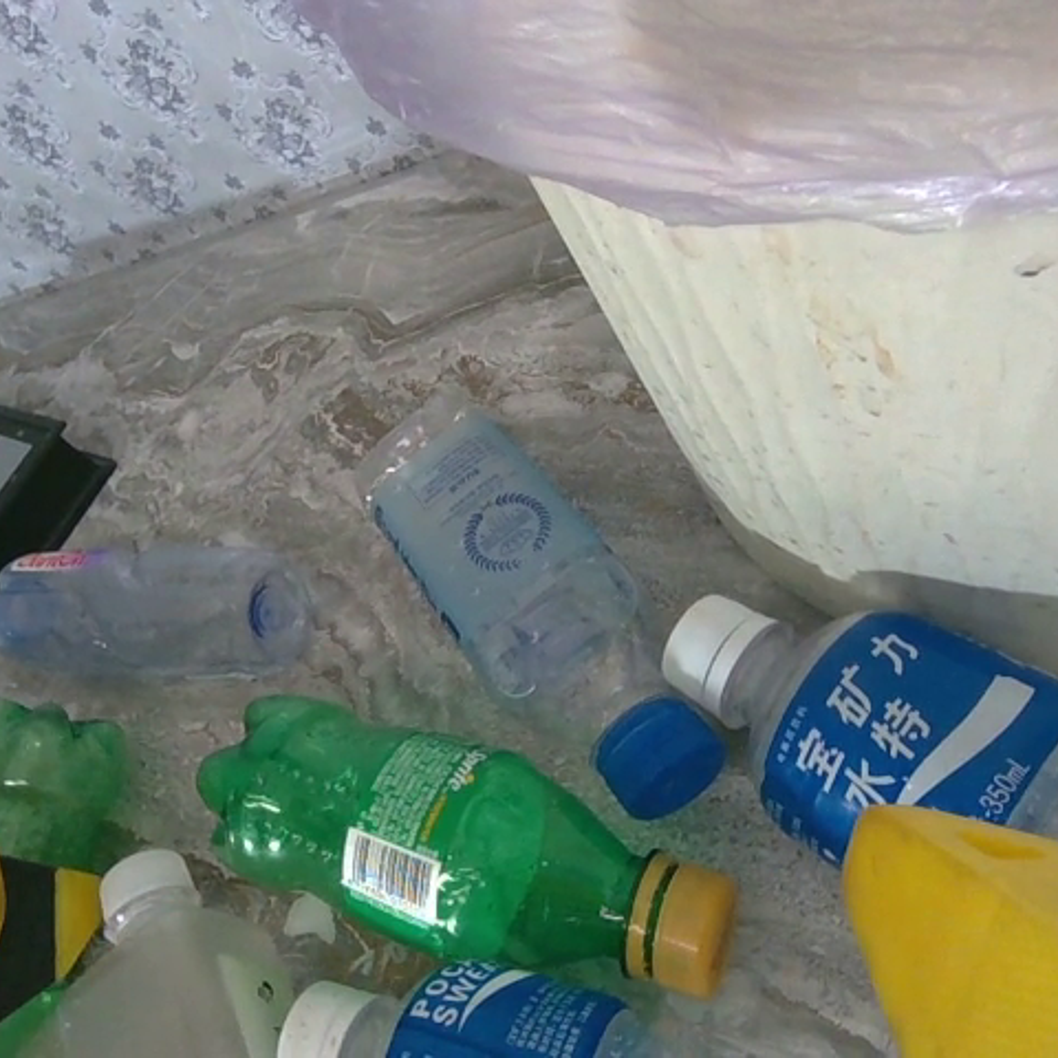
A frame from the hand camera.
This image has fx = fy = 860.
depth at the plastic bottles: 0.222 m
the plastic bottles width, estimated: 0.055 m
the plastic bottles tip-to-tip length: 0.160 m
